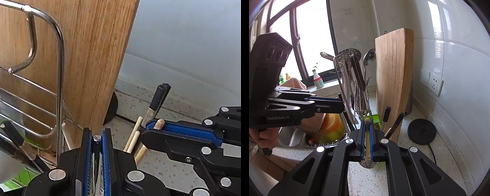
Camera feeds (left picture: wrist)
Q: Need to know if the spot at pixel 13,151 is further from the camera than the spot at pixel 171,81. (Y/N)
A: N
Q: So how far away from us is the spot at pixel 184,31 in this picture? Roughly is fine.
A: 46 cm
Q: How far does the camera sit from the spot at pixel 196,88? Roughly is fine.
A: 56 cm
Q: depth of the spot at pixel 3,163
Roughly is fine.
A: 17 cm
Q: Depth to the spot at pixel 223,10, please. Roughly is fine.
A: 40 cm
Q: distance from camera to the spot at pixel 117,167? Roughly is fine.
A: 9 cm
